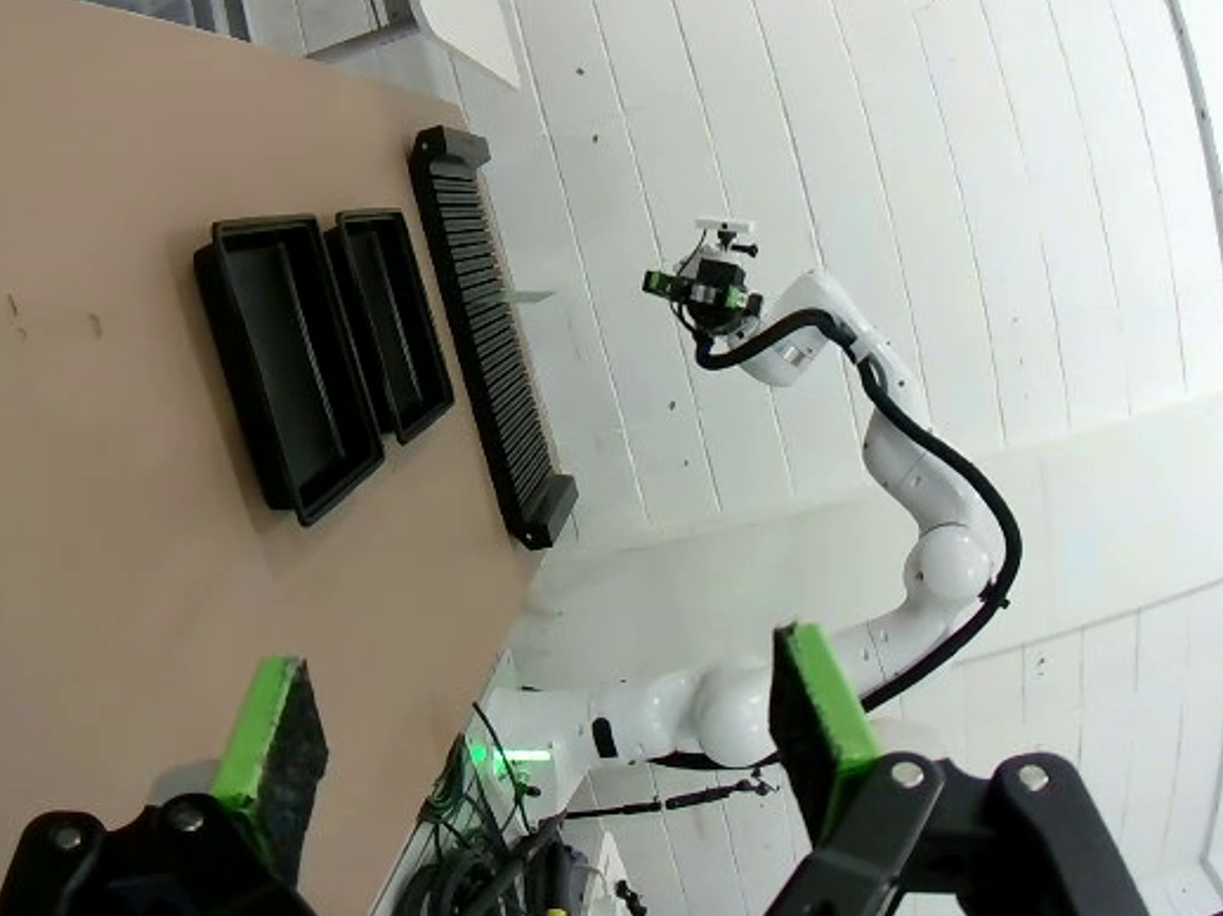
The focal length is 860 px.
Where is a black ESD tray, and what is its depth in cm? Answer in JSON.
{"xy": [270, 293], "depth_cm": 54.9}
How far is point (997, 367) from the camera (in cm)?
198.0
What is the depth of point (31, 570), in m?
0.31
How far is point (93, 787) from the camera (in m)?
0.30
